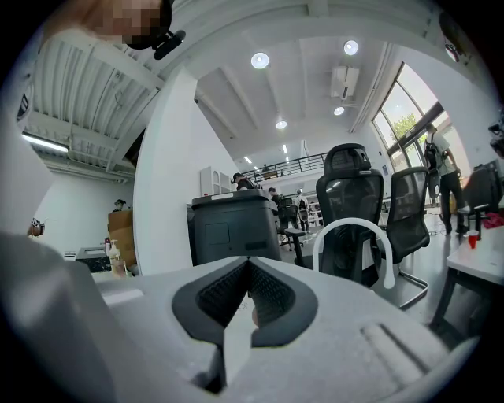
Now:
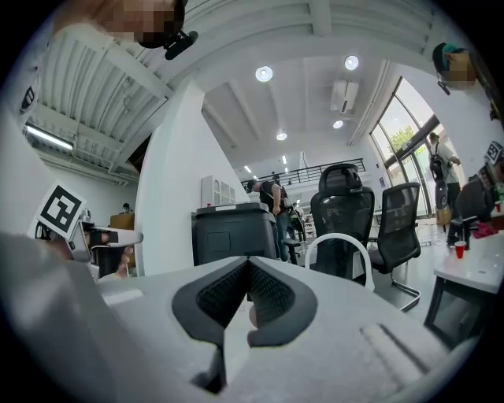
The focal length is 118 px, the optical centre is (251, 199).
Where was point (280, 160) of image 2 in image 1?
[281, 149]
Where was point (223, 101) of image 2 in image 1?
[219, 92]
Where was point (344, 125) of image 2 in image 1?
[345, 112]
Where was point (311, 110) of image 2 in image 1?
[311, 97]
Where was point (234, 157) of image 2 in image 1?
[233, 148]
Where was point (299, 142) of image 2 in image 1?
[300, 130]
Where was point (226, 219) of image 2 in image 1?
[224, 208]
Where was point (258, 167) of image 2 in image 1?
[258, 157]
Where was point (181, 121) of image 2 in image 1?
[172, 109]
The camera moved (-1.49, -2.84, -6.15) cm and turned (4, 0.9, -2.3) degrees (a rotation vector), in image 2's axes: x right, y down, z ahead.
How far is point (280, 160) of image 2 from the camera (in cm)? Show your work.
Match in image 1: (281, 149)
Lens distortion: small
Without the rotation = (281, 149) rotated by (-4, -0.9, 2.3) degrees = (280, 160)
Shift in x = 280 - 280 = 0 px, too small to triangulate
Depth: about 603.9 cm
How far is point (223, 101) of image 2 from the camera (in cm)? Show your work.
Match in image 1: (219, 92)
Lens distortion: too large to triangulate
Depth: about 391.5 cm
